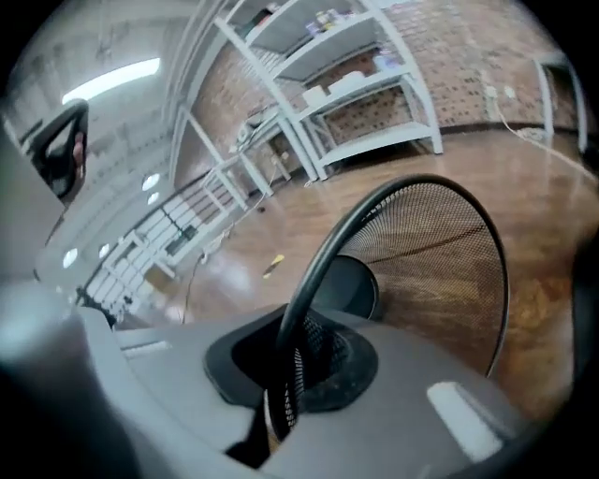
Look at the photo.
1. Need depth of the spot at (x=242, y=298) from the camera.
Close to 56.2 centimeters.
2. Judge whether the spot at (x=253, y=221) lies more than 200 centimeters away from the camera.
No
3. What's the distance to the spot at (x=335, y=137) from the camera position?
It's about 136.4 centimeters away.
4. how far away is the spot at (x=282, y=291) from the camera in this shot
Estimated at 49.6 centimeters.
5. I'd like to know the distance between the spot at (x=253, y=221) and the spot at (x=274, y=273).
Estimated: 89.2 centimeters.
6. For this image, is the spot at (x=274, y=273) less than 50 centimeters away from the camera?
No
